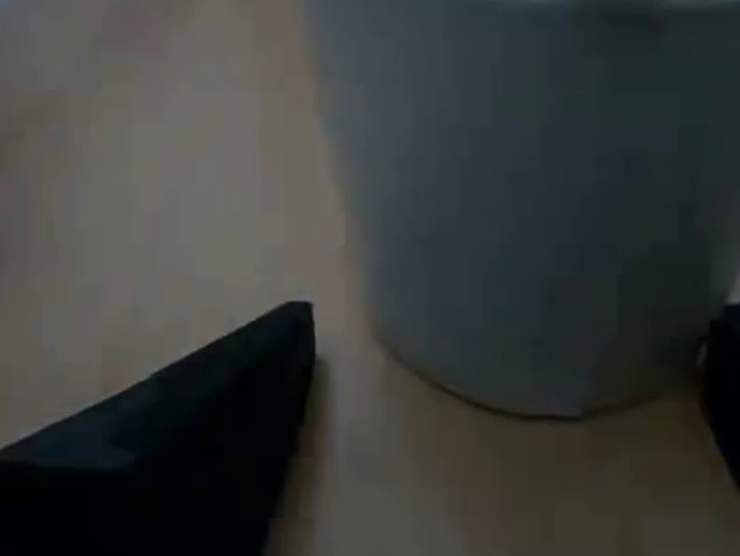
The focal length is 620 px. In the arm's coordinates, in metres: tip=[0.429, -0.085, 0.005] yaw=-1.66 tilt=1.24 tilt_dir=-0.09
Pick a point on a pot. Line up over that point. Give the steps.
Pot: pixel (591, 166)
Spot straight below the gripper: (500, 349)
Offset right in the image ≈ 0.005 m
Offset up in the image ≈ -0.020 m, ignoring height (the point only appears above the landing spot because of the viewpoint)
Image right, in the arm's axes = (cos(yaw), sin(yaw)) = (cos(-1.66), sin(-1.66)) = (-0.089, -0.996)
Image up, in the arm's axes = (-sin(yaw), cos(yaw)) = (0.996, -0.089)
Move = offset right × image right + offset up × image up = 0.005 × (-0.089, -0.996) + (-0.020) × (0.996, -0.089) = (-0.020, -0.003) m
Goal = tip + move = (0.429, -0.085) + (-0.020, -0.003) = (0.409, -0.088) m
Distance to move = √((-0.020)² + (-0.003)²) = 0.02022 m
Already lined up (within 0.02 m)? 0.02022 ≥ 0.02, so no
